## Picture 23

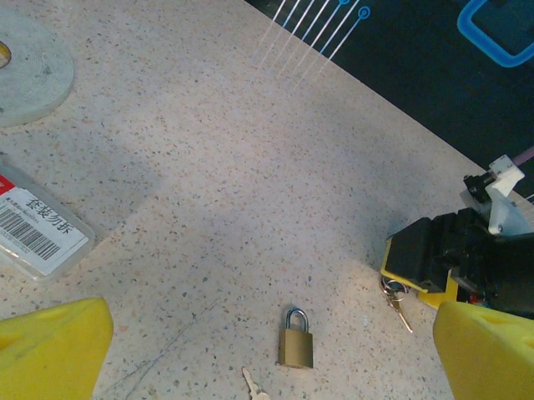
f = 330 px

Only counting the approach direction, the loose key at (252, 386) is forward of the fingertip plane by 0.066 meters.
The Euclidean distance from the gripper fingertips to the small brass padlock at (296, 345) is 0.158 meters.
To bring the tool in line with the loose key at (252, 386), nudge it left.
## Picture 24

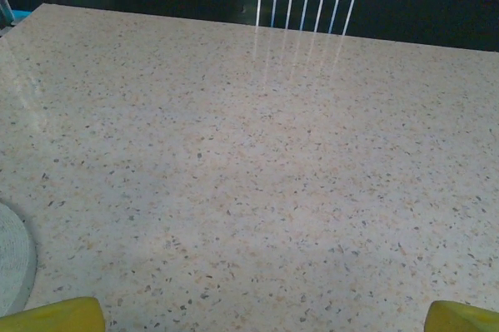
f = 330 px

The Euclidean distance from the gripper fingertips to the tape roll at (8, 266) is 0.147 meters.
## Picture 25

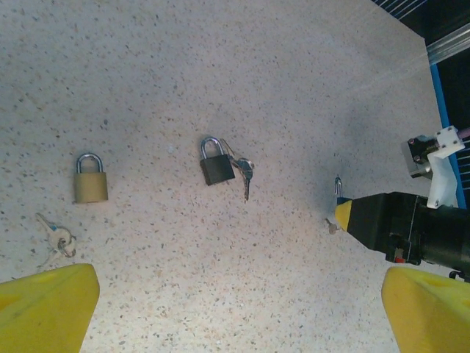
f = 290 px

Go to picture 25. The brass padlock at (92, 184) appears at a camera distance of 0.234 meters.
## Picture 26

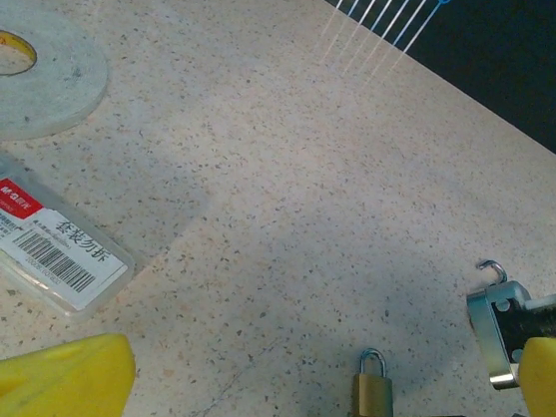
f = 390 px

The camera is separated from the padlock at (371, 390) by 0.233 meters.
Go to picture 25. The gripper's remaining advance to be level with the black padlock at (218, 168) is 0.203 meters.
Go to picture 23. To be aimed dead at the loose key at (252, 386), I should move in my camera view down.
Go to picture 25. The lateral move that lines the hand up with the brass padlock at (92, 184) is 0.121 meters left.
